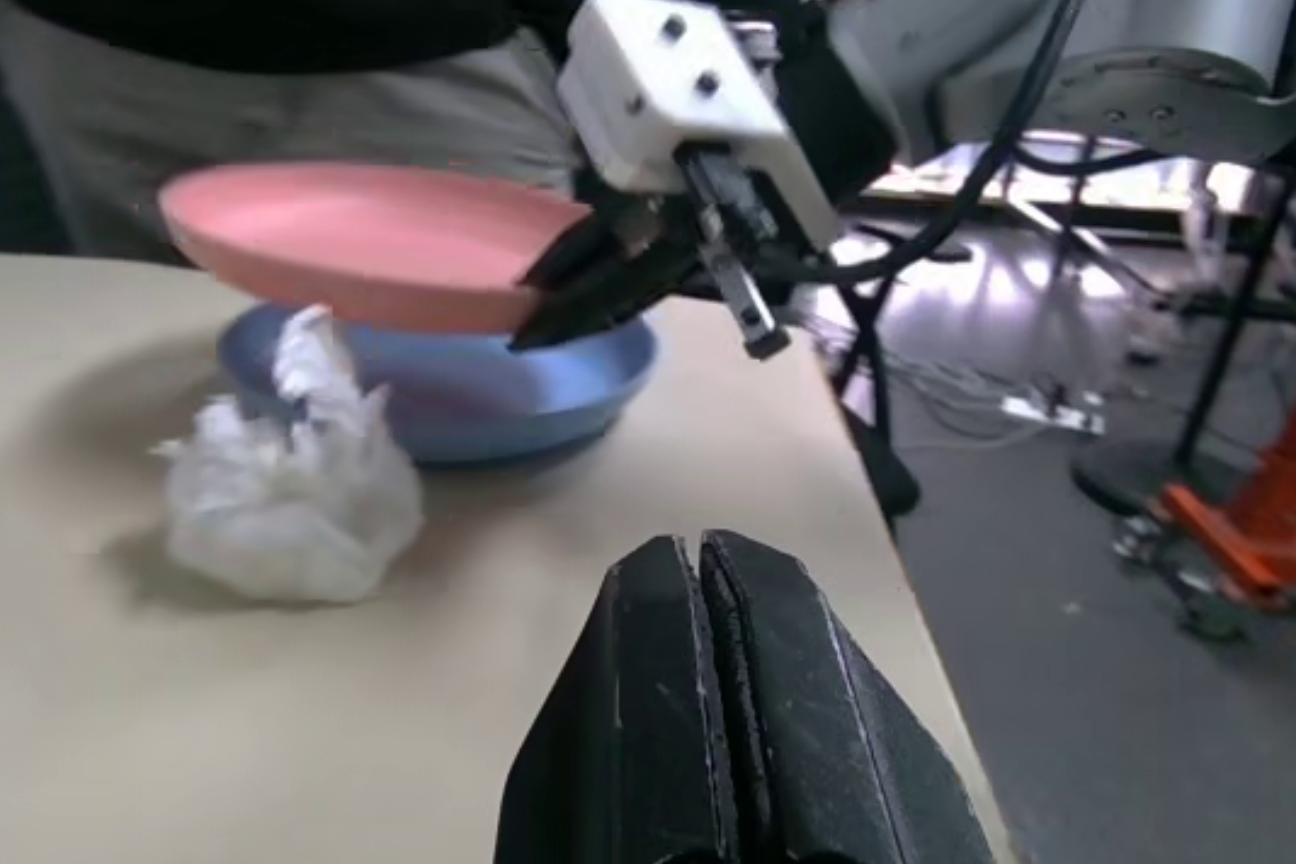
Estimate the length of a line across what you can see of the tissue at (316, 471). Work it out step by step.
Real size ≈ 7.5 cm
Opposite edges: (210, 576), (385, 404)
Size in pixels = √((385 − 210)² + (576 − 404)²) = 245 px
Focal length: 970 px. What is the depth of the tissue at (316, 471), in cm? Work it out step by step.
Distance from the camera = focal length × real size ÷ size in pixels = 970 × 7.5 ÷ 245 = 29.7 cm
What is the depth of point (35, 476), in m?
0.350
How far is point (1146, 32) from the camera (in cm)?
25.7
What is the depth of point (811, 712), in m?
0.067
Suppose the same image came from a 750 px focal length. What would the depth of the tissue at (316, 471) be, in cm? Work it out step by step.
Distance from the camera = focal length × real size ÷ size in pixels = 750 × 7.5 ÷ 245 = 23.0 cm
